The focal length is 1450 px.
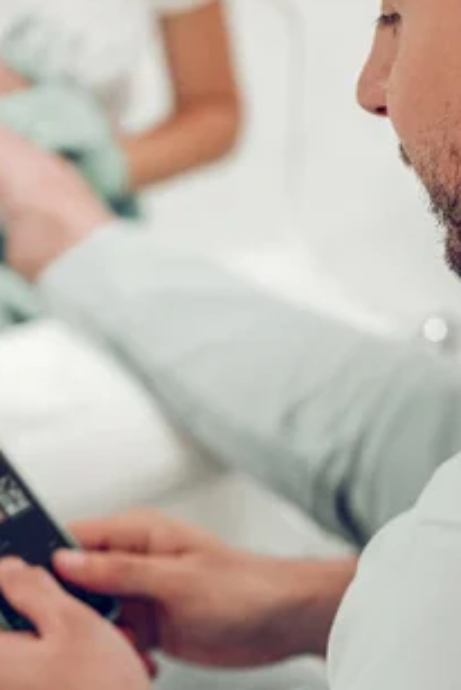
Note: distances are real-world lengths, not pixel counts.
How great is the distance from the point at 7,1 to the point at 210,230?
2.87ft

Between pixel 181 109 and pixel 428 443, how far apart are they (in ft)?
2.08

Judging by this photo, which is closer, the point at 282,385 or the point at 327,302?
the point at 282,385

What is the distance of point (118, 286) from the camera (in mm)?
1148

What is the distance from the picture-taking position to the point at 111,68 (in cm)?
143

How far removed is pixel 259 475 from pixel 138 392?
0.39 feet

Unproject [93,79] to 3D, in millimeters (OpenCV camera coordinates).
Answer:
(-136, -263, 1423)

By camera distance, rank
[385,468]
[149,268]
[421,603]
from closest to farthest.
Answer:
[421,603] < [385,468] < [149,268]

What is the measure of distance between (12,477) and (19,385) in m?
0.22

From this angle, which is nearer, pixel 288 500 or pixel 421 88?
pixel 421 88

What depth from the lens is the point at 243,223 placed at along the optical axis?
2246 mm

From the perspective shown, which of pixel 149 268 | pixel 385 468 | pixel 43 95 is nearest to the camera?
pixel 385 468

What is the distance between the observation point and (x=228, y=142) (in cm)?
148

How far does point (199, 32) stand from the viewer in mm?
1452

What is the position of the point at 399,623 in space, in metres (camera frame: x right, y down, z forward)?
(0.07, 0.11, 0.60)

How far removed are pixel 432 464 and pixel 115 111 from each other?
2.16 ft

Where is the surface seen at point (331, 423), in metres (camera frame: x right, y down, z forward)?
(0.07, 0.05, 1.02)

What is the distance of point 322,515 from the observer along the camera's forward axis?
40.7 inches

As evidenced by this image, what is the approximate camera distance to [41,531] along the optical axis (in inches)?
34.7

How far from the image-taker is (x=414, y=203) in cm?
229

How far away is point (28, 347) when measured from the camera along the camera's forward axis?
44.6 inches

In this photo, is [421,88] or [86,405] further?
[86,405]

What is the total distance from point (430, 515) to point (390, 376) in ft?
1.37
